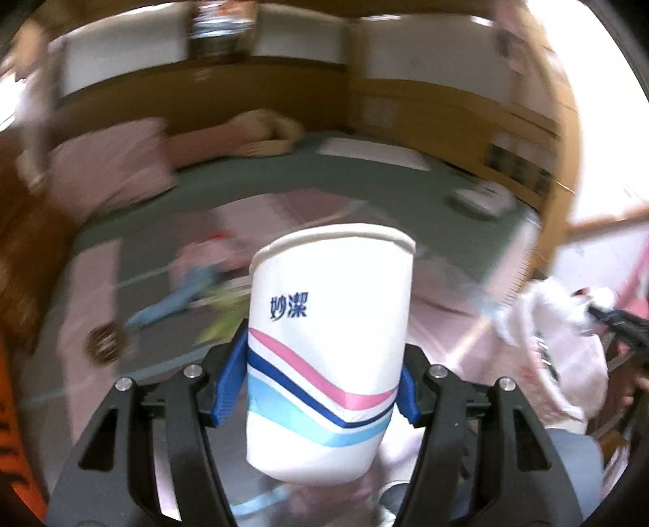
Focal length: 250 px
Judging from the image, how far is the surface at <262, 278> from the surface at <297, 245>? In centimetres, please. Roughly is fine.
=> ~2 centimeters
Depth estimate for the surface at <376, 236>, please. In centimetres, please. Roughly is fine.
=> ~8 centimeters
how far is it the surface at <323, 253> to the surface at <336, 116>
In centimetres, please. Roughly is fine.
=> ~179 centimeters
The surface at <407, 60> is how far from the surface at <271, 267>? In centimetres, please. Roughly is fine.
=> ~169 centimeters
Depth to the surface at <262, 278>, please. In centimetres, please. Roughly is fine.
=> ~9 centimeters
